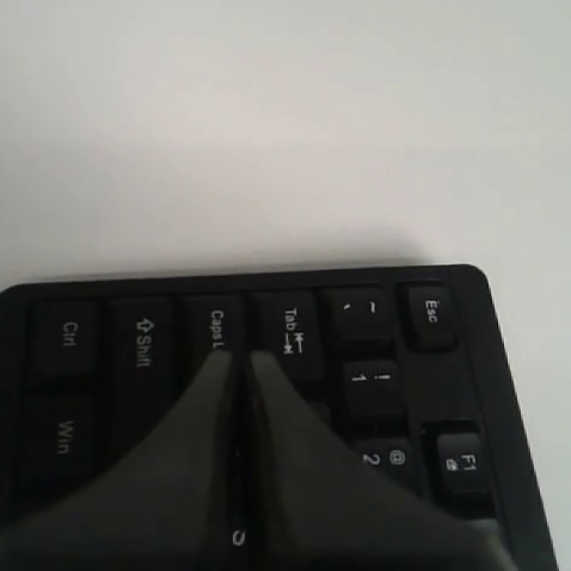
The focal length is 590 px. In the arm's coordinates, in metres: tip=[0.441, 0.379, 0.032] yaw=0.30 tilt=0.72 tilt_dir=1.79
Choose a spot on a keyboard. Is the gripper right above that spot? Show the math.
Keyboard: pixel (393, 355)
Spot straight below the gripper: (224, 438)
Error right in the picture ≈ 0.042 m
Error up in the picture ≈ 0.020 m
Picture right, in the arm's axes = (cos(yaw), sin(yaw)) = (cos(0.30), sin(0.30)) = (0.955, 0.296)
Picture up, in the arm's axes = (-sin(yaw), cos(yaw)) = (-0.296, 0.955)
Move = error right × picture right + error up × picture up = 0.042 × (0.955, 0.296) + 0.020 × (-0.296, 0.955) = (0.034, 0.032) m
New position = tip + move = (0.441, 0.379) + (0.034, 0.032) = (0.475, 0.411) m
Length of the move = √(0.034² + 0.032²) = 0.047 m
Lined up (within 0.02 m)? 0.047 ≥ 0.02, so no
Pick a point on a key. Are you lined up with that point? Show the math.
Key: pixel (287, 314)
Spot straight below the gripper: (224, 438)
Error right in the picture ≈ 0.015 m
Error up in the picture ≈ 0.030 m
Picture right, in the arm's axes = (cos(yaw), sin(yaw)) = (cos(0.30), sin(0.30)) = (0.955, 0.296)
Picture up, in the arm's axes = (-sin(yaw), cos(yaw)) = (-0.296, 0.955)
Move = error right × picture right + error up × picture up = 0.015 × (0.955, 0.296) + 0.030 × (-0.296, 0.955) = (0.005, 0.033) m
New position = tip + move = (0.441, 0.379) + (0.005, 0.033) = (0.446, 0.412) m
Length of the move = √(0.005² + 0.033²) = 0.033 m
Lined up (within 0.02 m)? 0.033 ≥ 0.02, so no
